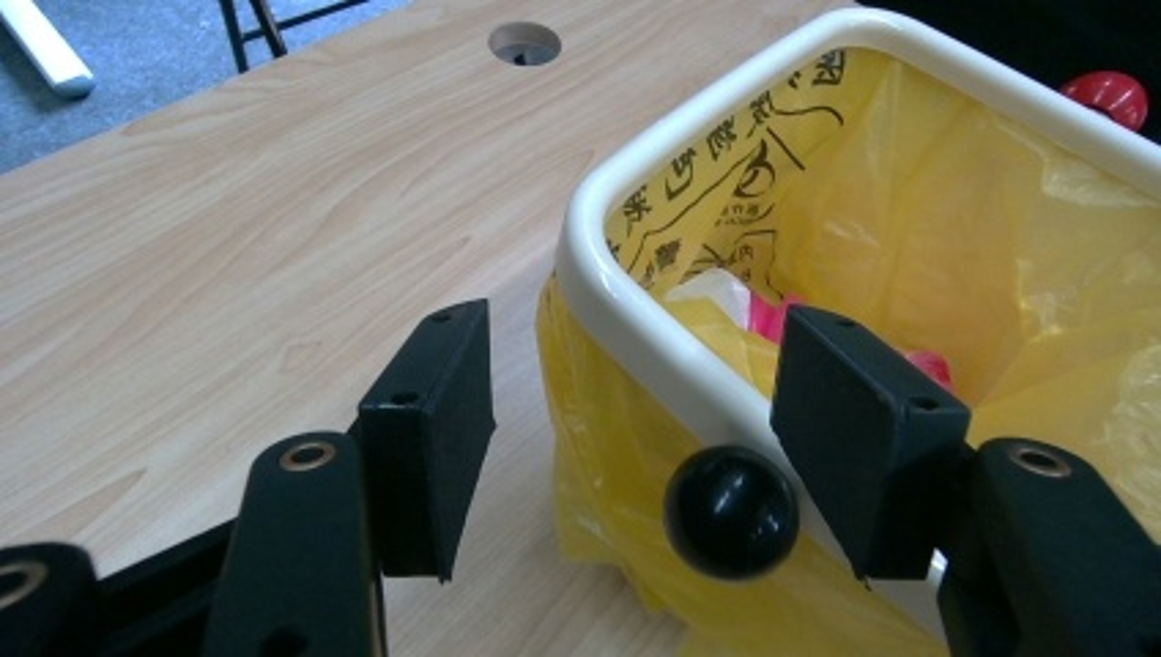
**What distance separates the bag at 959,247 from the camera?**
~21.5 centimetres

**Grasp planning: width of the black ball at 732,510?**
~2.0 centimetres

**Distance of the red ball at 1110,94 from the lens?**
~18.4 centimetres

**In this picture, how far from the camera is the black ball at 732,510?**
~9.0 centimetres

